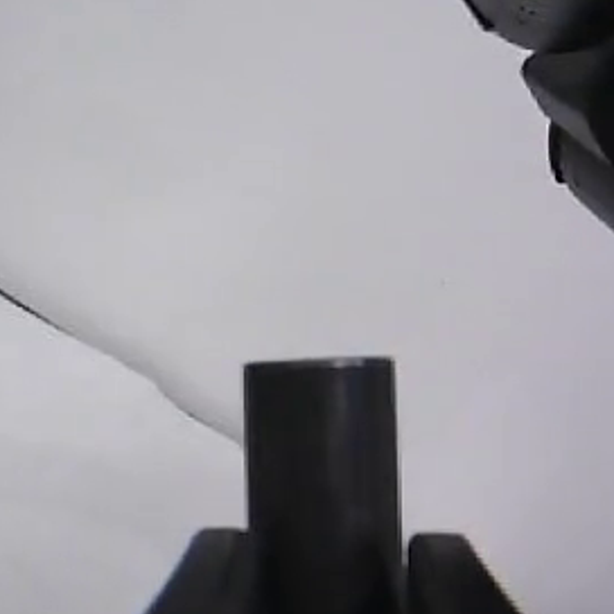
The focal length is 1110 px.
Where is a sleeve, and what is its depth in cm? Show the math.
Position in the image: (321, 477)
Edges: (250, 519), (398, 513)
Size in the image = sqrt((398 - 250)^2 + (519 - 513)^2) = 148 px
Physical size: about 1.5 cm
Distance = focal length * physical size / size in the image = 1110 * 1.5 / 148 = 11.2 cm
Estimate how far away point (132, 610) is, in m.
0.579
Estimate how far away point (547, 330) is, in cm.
72.9
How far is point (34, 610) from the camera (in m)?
0.542
